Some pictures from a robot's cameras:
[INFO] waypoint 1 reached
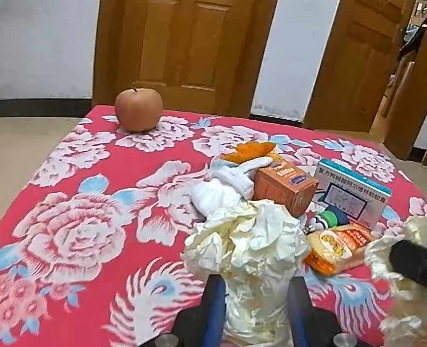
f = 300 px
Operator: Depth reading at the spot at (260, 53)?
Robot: 164cm.
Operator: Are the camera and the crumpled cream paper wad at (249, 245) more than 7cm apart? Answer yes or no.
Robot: Yes.
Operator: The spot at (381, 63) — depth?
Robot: 203cm.
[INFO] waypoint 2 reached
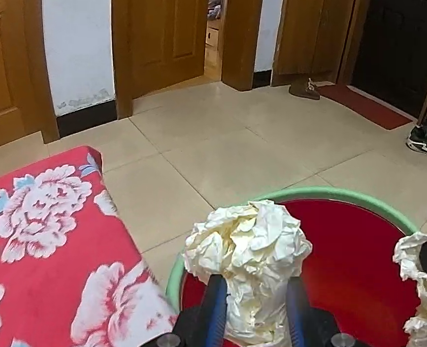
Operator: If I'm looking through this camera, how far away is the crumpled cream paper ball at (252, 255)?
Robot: 11cm.
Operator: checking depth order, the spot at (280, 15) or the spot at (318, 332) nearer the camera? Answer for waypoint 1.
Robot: The spot at (318, 332).
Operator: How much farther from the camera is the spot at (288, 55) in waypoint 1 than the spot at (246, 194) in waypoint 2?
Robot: 49cm.
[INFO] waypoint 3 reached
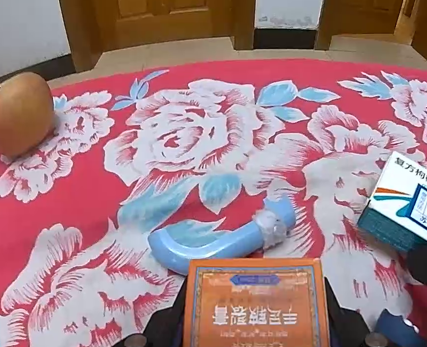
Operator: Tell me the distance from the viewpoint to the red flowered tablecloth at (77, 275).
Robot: 15cm.
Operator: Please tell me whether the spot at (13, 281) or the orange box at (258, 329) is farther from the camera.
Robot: The spot at (13, 281).
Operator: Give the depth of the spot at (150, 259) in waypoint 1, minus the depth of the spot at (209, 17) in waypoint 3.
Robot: -134cm.
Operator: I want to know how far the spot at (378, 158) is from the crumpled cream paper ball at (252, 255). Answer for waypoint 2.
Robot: 154cm.
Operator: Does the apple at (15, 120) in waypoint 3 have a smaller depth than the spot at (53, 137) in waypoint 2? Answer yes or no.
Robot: Yes.
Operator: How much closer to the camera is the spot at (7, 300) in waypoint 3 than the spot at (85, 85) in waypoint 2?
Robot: 132cm.
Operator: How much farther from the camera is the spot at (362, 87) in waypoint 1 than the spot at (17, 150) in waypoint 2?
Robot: 69cm.
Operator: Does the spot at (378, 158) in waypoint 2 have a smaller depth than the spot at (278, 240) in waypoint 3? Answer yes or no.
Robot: No.
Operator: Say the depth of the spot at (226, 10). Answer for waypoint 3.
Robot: 153cm.
